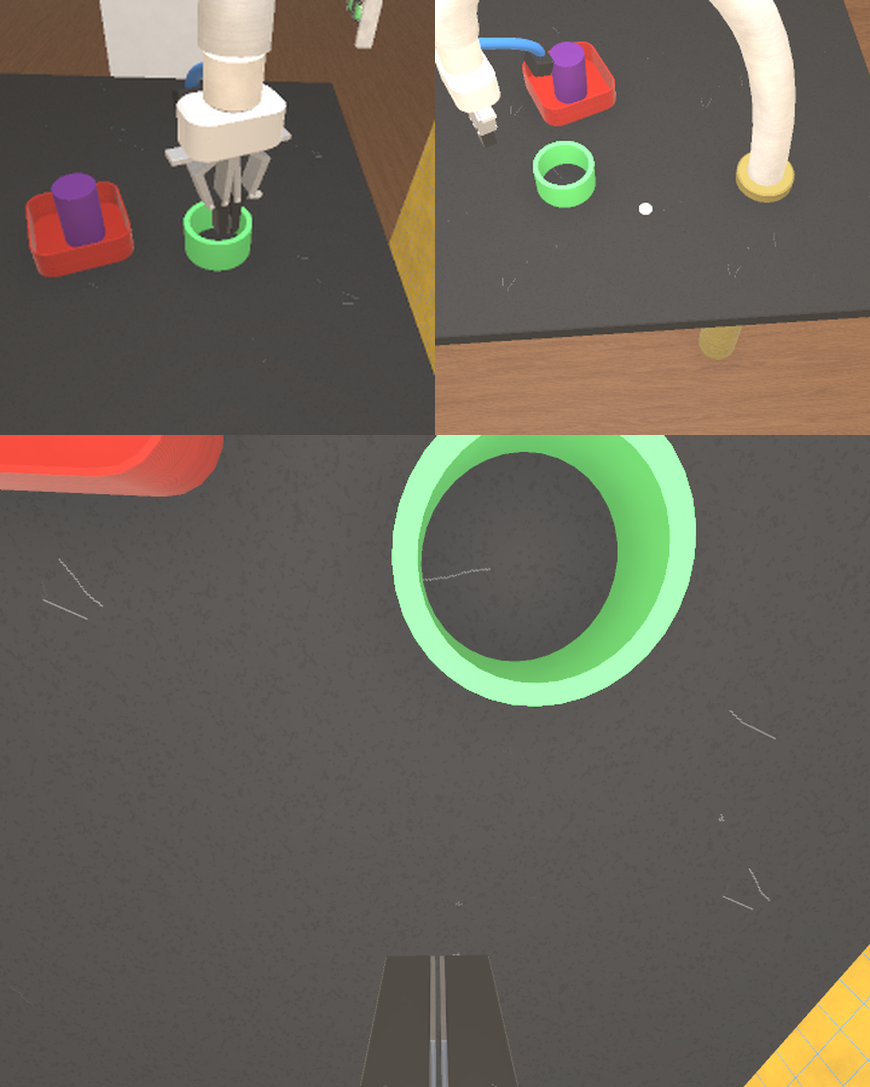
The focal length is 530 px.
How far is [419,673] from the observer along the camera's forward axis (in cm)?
21.9

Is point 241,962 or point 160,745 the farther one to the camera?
point 241,962

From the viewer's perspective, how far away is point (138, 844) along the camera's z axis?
0.245 meters

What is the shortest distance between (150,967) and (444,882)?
6.17 inches

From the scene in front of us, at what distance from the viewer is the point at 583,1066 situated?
0.949 feet

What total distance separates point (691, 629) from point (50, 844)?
0.978 feet

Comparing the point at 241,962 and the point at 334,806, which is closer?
the point at 334,806

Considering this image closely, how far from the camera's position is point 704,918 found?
0.845 ft

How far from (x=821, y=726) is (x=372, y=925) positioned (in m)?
0.221

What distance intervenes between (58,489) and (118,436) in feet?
0.096

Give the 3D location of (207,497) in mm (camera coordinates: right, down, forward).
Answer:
(-85, -99, 197)

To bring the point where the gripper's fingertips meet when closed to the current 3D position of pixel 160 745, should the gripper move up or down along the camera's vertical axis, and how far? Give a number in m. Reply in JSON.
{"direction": "up", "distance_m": 0.058}

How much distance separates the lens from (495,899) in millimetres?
254

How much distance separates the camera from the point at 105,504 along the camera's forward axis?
19.8cm

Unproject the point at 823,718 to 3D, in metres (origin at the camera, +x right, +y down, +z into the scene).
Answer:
(0.166, -0.018, 0.225)

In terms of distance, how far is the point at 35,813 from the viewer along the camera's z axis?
24.0 cm

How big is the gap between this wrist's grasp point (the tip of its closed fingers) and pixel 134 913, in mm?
205

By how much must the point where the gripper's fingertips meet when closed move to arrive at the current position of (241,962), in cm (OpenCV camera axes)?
(-9.9, 5.1, 15.0)

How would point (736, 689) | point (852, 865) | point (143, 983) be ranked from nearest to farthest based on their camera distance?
point (736, 689) → point (852, 865) → point (143, 983)

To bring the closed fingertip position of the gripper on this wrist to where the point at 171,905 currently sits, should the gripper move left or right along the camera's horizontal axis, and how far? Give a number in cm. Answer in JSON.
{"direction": "left", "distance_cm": 12.9}

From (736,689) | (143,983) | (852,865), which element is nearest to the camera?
(736,689)

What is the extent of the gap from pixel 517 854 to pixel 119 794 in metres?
0.182

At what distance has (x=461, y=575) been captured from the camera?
20.6 cm

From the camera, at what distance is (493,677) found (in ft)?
0.561

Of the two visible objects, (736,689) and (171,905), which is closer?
(736,689)

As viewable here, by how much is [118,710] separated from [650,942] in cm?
26.9

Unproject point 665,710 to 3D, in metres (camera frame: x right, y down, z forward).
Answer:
(0.098, -0.021, 0.224)
